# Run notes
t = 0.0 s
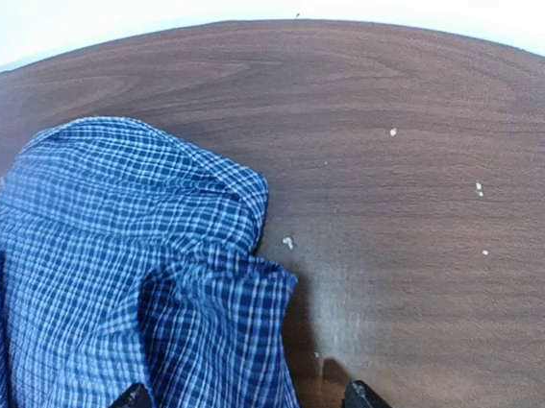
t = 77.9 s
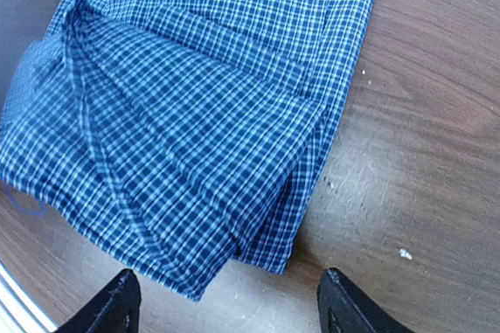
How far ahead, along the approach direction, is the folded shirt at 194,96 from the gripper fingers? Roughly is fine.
8 cm

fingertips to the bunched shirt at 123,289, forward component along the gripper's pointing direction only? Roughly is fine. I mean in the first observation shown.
6 cm

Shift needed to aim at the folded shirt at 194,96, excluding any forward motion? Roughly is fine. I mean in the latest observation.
2 cm left, 4 cm up

